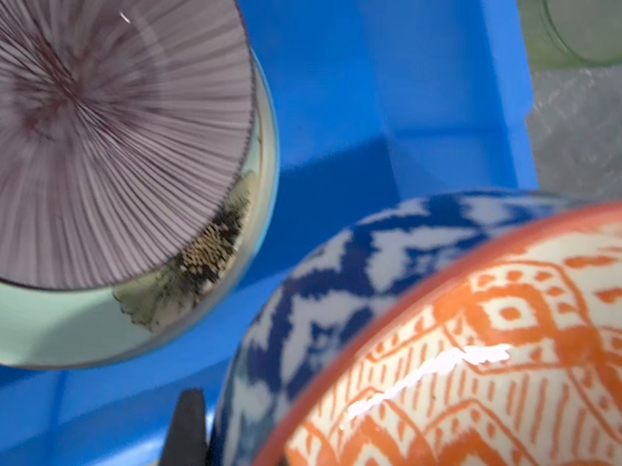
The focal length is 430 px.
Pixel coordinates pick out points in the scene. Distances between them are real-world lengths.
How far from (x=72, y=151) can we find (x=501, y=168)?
0.679ft

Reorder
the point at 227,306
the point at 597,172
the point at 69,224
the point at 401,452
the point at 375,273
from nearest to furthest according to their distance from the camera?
the point at 375,273
the point at 69,224
the point at 401,452
the point at 227,306
the point at 597,172

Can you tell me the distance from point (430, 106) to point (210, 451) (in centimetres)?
23.4

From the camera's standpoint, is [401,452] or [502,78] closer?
[401,452]

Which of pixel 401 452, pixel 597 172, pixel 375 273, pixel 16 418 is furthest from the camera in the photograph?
pixel 597 172

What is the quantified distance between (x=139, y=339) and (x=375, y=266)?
0.179 m

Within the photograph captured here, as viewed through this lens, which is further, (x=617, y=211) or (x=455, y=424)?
(x=455, y=424)

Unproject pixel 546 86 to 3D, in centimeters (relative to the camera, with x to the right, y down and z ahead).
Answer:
(17.7, -11.0, 37.3)

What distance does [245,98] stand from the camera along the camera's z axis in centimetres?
13.6

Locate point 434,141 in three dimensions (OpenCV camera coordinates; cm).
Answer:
(7.0, -5.3, 27.6)

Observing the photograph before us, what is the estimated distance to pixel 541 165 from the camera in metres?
0.384

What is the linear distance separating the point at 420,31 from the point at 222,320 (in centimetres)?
19.1

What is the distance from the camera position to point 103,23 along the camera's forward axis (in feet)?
0.424

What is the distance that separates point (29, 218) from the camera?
11.5 cm

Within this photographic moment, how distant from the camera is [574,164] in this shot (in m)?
0.398

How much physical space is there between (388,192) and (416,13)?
11.3 centimetres

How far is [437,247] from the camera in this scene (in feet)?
0.225

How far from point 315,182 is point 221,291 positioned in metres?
0.102

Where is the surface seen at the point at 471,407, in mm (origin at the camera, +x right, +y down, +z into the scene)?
(44, 46, 148)

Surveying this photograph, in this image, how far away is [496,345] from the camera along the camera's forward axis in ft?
0.470

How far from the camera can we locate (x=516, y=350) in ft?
0.466

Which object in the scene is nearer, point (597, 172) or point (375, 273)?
point (375, 273)

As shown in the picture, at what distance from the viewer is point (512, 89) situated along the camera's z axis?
0.749ft
